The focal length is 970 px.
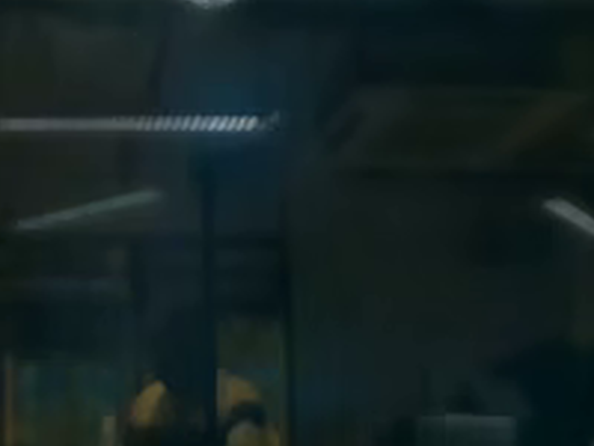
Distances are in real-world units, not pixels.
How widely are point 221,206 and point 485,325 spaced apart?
22.0cm

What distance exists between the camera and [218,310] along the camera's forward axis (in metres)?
0.73

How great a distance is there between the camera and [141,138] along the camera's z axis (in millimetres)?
744

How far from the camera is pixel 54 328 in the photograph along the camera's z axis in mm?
696

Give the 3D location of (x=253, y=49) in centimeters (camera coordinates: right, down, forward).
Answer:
(-3.7, -13.4, 77.9)

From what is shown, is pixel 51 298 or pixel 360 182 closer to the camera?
pixel 51 298

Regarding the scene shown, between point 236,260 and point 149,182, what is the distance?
88mm

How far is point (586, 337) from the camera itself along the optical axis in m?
0.79

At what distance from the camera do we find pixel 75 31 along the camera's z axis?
750mm

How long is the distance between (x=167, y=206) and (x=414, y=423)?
24.6cm

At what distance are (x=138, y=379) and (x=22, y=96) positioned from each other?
234 millimetres

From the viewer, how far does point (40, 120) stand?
728 millimetres

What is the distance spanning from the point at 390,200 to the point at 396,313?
8.7cm

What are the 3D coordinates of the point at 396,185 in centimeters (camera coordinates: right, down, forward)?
(7.2, -2.7, 78.1)

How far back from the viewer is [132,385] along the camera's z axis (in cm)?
70.0

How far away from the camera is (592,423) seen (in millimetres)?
772

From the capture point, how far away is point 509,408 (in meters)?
0.76

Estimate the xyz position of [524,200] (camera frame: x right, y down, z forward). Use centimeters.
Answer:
(16.9, -1.5, 80.2)

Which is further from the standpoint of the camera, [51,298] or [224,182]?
[224,182]

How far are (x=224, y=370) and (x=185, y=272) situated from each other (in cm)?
7.9
